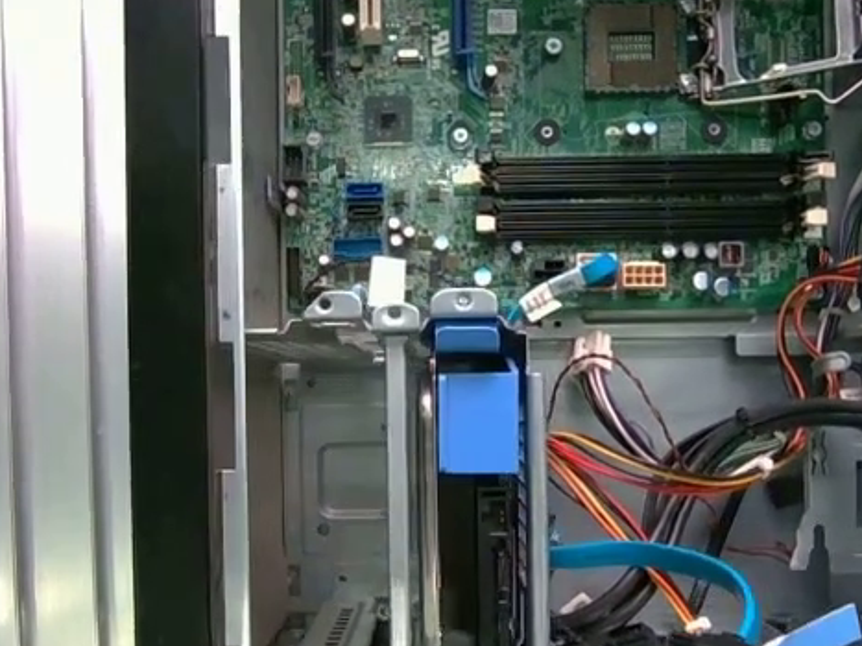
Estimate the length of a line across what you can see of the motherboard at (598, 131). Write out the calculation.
True size ≈ 24.4 cm
Endpoints: (285, 131), (824, 131)
Apparent size = 824 - 285 = 539 px
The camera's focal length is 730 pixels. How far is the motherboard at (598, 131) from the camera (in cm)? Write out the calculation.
Distance = focal length * true size / apparent size = 730 * 24.4 / 539 = 33.0 cm
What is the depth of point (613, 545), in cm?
23.5
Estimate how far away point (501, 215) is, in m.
0.325
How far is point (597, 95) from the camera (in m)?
0.331
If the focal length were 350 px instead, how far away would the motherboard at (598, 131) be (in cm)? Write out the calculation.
Distance = focal length * true size / apparent size = 350 * 24.4 / 539 = 15.8 cm
